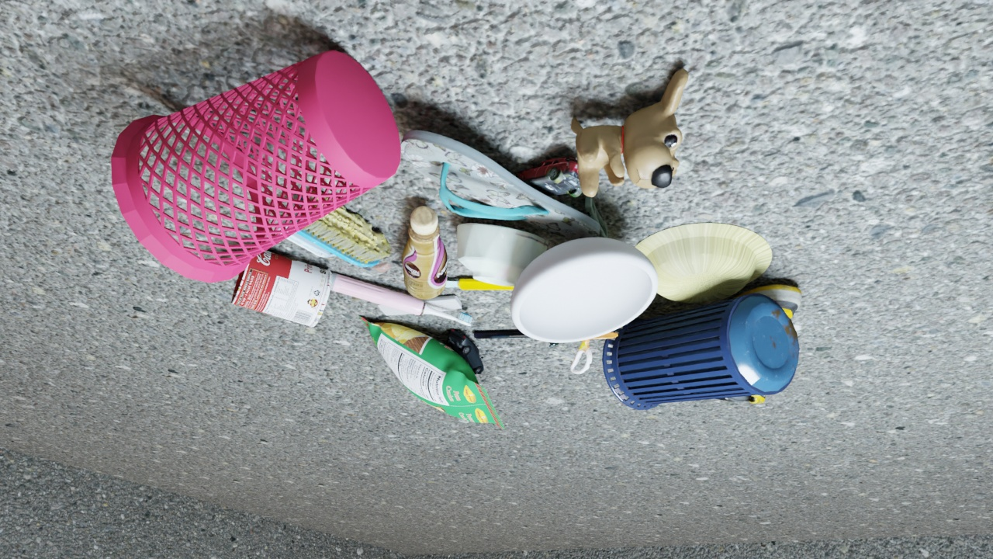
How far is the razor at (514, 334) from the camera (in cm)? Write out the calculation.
Opposite edges: (473, 335), (557, 344)
True size across the view ≈ 13.8 cm
Size in pixels = sqrt((557 - 473)^2 + (344 - 335)^2) = 84 px
Focal length ≈ 710 px
Depth = focal length * true size / size in pixels = 710 * 13.8 / 84 = 116.6 cm
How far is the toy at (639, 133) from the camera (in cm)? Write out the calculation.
Opposite edges: (685, 70), (584, 194)
True size across the view ≈ 15.6 cm
Size in pixels = sqrt((685 - 584)^2 + (194 - 70)^2) = 160 px
Depth = focal length * true size / size in pixels = 710 * 15.6 / 160 = 69.2 cm
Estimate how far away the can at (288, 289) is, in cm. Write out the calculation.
Opposite edges: (241, 274), (328, 300)
True size across the view ≈ 12.9 cm
Size in pixels = sqrt((328 - 241)^2 + (300 - 274)^2) = 91 px
Depth = focal length * true size / size in pixels = 710 * 12.9 / 91 = 100.6 cm
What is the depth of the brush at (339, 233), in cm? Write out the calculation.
Opposite edges: (287, 239), (391, 252)
True size across the view ≈ 13.3 cm
Size in pixels = sqrt((391 - 287)^2 + (252 - 239)^2) = 105 px
Depth = focal length * true size / size in pixels = 710 * 13.3 / 105 = 89.9 cm
